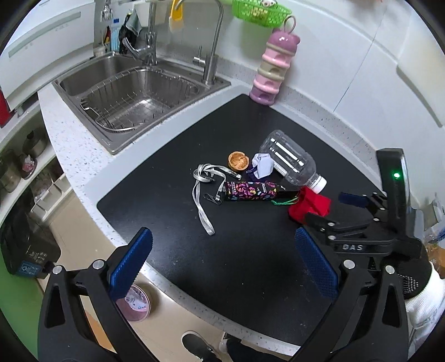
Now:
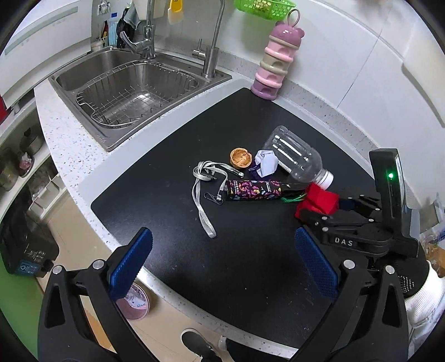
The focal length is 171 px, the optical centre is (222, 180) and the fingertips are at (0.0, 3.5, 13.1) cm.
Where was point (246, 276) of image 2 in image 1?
[246, 276]
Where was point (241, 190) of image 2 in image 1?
[238, 191]
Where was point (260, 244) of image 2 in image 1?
[258, 243]
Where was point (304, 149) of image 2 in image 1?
[299, 153]
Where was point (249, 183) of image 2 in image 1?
[246, 185]
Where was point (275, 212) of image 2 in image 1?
[272, 212]
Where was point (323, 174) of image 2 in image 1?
[316, 178]
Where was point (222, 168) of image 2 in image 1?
[221, 171]
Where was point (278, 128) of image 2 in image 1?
[274, 132]
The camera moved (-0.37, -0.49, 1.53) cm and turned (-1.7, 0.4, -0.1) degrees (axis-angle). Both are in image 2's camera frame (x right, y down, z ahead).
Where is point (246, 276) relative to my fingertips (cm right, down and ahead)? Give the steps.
Same point in image 1: (246, 276)
Lens distortion: too large to triangulate
Depth ≈ 18.1 cm
Right of the camera ≈ 3.0 cm
Down from the camera ≈ 11.6 cm
Offset = (right, down, depth) - fingertips = (3.0, 11.6, 18.1) - (0.0, 3.5, 13.1) = (3.0, 8.1, 5.0) cm
Is that point where the fingertips would close? no
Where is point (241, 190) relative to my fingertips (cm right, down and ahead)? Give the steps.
Same point in image 1: (238, 191)
Lens distortion: small
Corrected for the turn = (238, 191) rotated by (1.7, -0.4, 0.1) degrees = (237, 186)
Shift in x = 237 - 241 = -4 px, too small to triangulate
Depth ≈ 21.8 cm
Right of the camera = (x - centre x) * depth / focal length = (241 - 222) * 21.8 / 171 = 2.4 cm
Down from the camera = (y - centre y) * depth / focal length = (190 - 180) * 21.8 / 171 = 1.3 cm
Offset = (right, down, depth) - fingertips = (2.4, 1.3, 21.8) - (0.0, 3.5, 13.1) = (2.4, -2.2, 8.7) cm
Is that point where the fingertips would close? no
